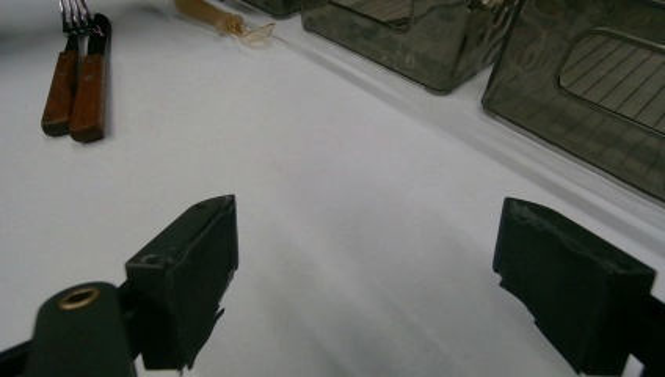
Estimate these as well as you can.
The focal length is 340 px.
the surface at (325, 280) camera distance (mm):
138
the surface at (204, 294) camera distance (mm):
73
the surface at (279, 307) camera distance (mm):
131
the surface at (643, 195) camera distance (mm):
164
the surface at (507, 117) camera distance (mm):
200
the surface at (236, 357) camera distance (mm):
120
